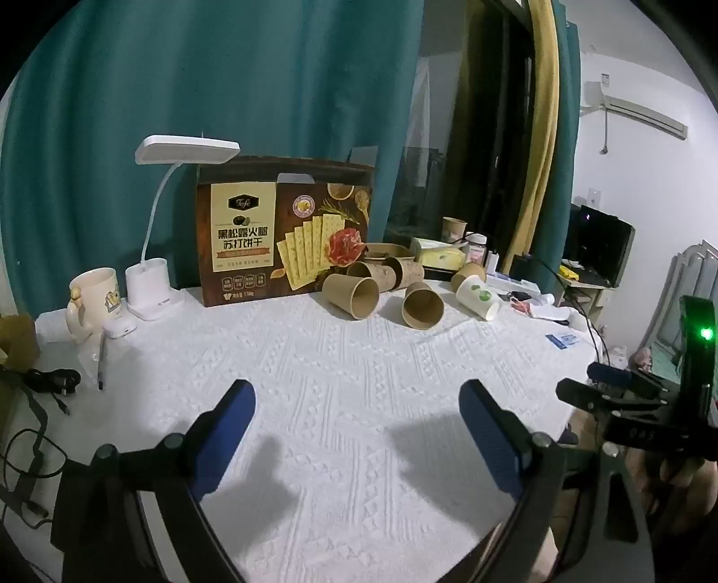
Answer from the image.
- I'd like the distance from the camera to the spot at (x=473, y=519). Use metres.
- 0.177 meters
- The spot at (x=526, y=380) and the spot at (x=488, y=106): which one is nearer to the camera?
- the spot at (x=526, y=380)
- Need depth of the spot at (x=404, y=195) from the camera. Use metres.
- 1.465 meters
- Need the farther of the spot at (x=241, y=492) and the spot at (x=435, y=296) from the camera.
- the spot at (x=435, y=296)
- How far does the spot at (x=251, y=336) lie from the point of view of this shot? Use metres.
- 0.390 meters
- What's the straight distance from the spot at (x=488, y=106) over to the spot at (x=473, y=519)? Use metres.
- 1.519 meters
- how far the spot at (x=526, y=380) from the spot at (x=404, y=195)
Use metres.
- 1.327 meters
